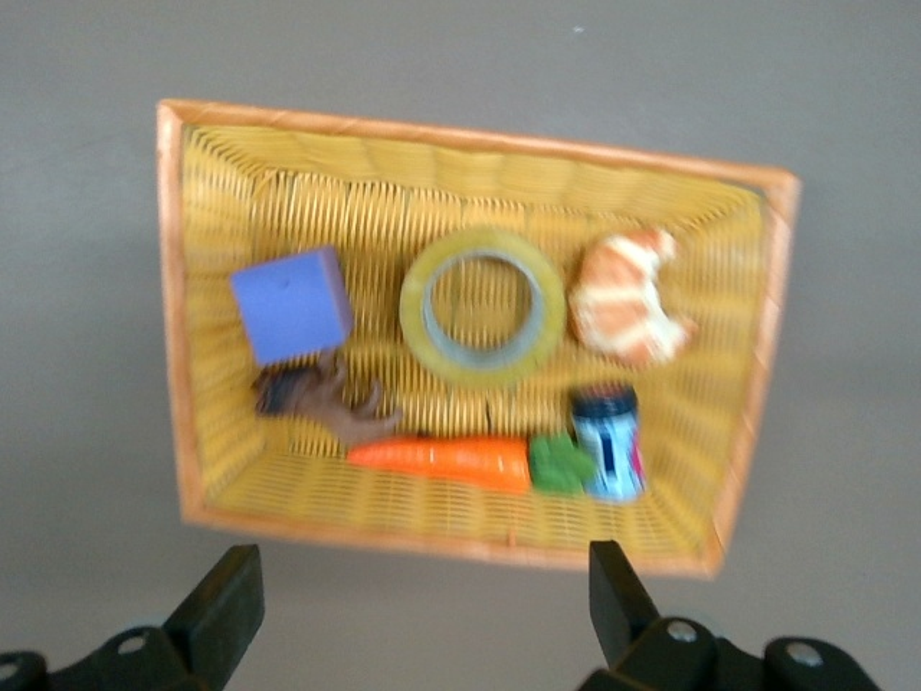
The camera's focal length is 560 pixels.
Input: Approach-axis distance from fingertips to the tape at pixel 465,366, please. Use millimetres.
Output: I'd say 232 millimetres.
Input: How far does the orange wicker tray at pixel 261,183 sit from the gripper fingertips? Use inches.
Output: I'd put it at 12.5 inches.
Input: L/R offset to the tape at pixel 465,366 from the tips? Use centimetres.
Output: About 1.4 centimetres right.
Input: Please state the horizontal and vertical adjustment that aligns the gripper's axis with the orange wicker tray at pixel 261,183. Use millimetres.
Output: Go 131 millimetres left and 149 millimetres up.
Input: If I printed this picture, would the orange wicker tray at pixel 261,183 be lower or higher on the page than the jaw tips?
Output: In the picture, the orange wicker tray at pixel 261,183 appears higher than the jaw tips.
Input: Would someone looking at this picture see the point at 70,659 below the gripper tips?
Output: Yes.
